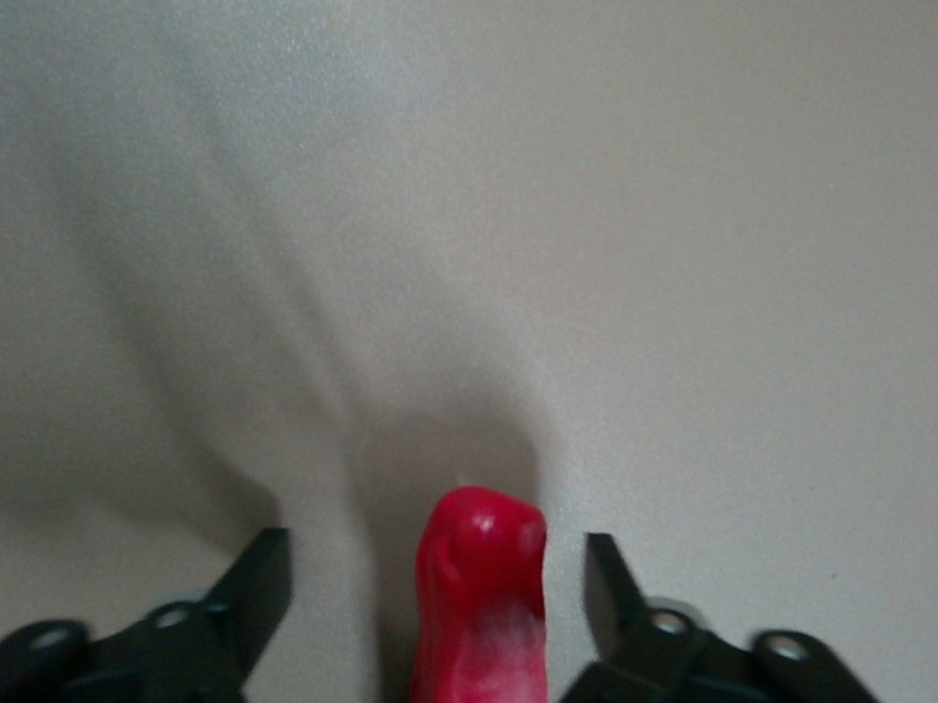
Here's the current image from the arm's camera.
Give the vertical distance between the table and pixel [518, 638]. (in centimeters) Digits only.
4
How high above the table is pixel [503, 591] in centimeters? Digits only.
4
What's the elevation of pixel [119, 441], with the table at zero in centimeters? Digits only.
0
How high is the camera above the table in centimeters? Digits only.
15
